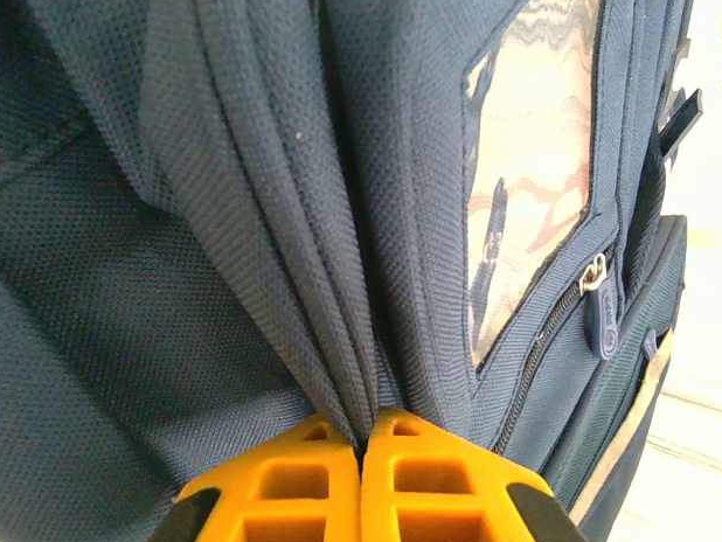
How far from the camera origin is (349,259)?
0.225 ft

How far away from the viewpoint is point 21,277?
0.075 metres

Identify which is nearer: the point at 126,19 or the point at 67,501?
the point at 126,19

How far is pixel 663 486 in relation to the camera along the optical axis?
0.637m

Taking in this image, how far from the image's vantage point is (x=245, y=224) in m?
0.060

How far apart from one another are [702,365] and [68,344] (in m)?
0.761

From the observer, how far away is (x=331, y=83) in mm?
66

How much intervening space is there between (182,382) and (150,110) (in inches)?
2.27

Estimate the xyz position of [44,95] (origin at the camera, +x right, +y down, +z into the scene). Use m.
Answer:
(-0.049, -0.028, 0.069)

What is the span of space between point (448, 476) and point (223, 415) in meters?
0.053

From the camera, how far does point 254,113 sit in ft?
0.177

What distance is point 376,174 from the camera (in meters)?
0.071

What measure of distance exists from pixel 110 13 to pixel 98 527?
9.3 cm

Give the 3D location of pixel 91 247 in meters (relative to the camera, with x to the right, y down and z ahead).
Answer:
(-0.047, -0.004, 0.079)

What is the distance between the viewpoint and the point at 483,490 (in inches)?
2.45

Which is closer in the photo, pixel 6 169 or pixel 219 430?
pixel 6 169

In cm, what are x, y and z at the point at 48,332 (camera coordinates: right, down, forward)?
(-5.6, 1.1, 8.0)

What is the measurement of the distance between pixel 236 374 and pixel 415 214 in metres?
0.054

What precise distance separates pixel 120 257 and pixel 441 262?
5.9 cm

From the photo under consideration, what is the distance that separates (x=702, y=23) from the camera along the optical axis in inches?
19.03

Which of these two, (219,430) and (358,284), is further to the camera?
(219,430)
